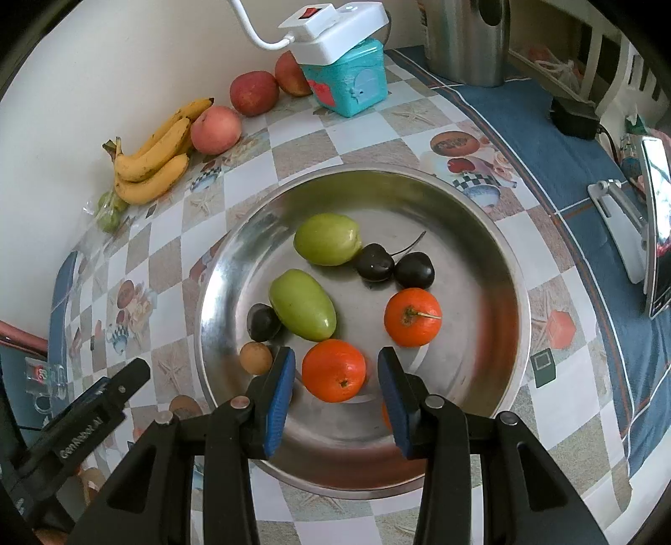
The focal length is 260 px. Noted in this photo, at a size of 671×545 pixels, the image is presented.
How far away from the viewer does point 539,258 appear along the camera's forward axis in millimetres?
153

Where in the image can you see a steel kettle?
(466,37)

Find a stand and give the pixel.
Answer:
[654, 218]

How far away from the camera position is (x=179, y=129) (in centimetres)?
25.8

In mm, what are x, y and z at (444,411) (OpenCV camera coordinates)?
(34, 38, 68)

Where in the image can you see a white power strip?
(342, 36)

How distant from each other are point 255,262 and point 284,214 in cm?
4.7

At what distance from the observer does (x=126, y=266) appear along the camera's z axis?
0.285 m

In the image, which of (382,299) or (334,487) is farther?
(382,299)

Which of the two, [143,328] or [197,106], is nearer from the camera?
[143,328]

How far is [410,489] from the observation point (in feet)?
0.355

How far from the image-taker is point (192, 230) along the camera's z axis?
25.6 centimetres

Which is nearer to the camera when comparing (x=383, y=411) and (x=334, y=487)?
(x=334, y=487)

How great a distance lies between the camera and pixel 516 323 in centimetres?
12.4

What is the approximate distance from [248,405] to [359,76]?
29.4 centimetres

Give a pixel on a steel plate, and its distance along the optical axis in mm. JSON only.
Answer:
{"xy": [482, 234], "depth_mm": 147}

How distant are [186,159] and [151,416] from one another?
333 millimetres

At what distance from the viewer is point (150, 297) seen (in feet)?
0.820

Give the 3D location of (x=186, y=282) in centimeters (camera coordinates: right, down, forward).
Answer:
(-15.4, -0.6, 23.7)

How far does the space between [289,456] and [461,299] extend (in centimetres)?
15.9

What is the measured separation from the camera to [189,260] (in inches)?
9.61
